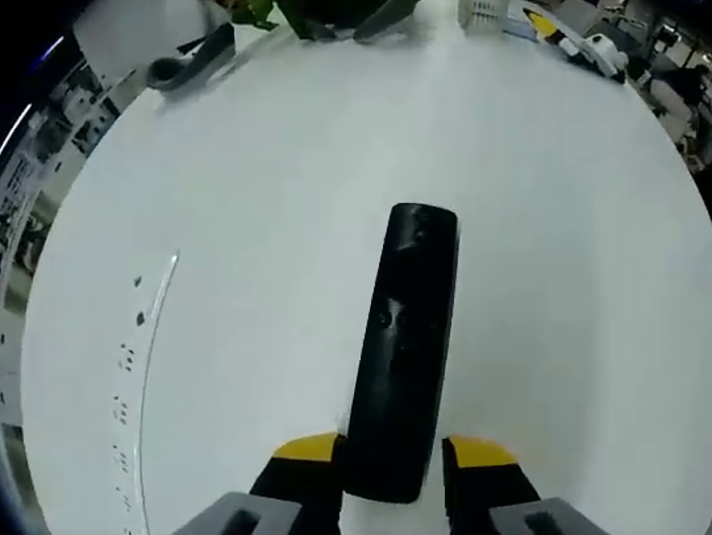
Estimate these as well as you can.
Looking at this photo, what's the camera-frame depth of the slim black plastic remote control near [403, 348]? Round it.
4 inches
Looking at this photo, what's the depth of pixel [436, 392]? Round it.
4 inches
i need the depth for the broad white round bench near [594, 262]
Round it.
5 inches
